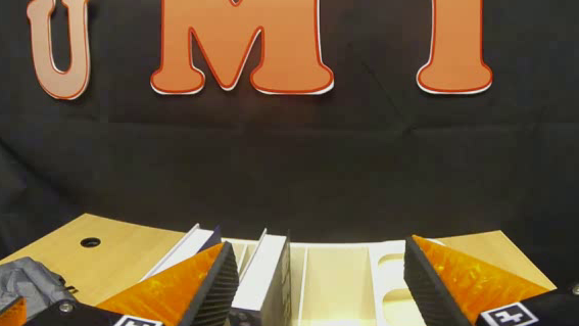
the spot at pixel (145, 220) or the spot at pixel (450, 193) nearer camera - the spot at pixel (450, 193)
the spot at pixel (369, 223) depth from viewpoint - 71.3 centimetres
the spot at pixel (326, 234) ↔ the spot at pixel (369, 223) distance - 10.2 centimetres
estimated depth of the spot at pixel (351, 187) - 67.5 centimetres
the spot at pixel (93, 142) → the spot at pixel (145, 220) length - 26.1 centimetres
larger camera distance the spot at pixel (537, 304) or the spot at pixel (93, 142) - the spot at pixel (93, 142)
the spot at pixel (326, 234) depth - 74.2 centimetres
